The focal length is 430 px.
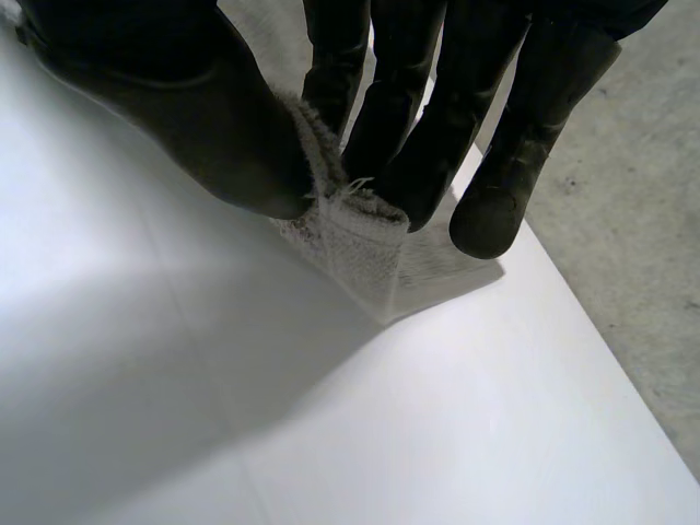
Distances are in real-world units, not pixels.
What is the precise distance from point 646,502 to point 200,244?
46.6 cm

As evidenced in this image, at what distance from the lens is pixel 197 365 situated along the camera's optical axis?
18.3 cm

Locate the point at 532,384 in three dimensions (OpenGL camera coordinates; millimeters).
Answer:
(160, -108, -369)

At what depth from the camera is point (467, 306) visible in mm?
365

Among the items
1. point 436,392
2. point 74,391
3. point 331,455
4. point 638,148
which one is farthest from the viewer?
point 638,148

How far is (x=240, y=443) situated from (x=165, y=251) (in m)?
0.093

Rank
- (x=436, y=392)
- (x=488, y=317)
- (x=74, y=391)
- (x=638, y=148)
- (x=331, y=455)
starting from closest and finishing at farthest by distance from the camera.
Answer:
(x=74, y=391)
(x=331, y=455)
(x=436, y=392)
(x=488, y=317)
(x=638, y=148)

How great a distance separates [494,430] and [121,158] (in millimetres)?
288

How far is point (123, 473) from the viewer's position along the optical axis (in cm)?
14.7

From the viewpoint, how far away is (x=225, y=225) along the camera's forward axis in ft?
0.763

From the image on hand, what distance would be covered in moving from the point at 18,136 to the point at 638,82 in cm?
61.8

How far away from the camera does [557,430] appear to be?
1.172 feet

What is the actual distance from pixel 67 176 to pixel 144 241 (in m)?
0.043

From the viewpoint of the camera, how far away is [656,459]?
47.7cm

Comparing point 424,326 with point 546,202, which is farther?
point 546,202

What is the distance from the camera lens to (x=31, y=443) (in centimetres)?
13.6

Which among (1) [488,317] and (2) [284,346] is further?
(1) [488,317]

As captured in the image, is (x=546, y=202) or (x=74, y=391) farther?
(x=546, y=202)

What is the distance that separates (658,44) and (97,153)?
603 millimetres

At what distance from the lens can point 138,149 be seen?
22.3 cm

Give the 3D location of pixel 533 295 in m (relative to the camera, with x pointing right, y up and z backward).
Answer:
(0.210, -0.042, -0.482)

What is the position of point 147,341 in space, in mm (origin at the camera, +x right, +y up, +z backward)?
(-81, -34, -174)

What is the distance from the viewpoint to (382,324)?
27.6 centimetres
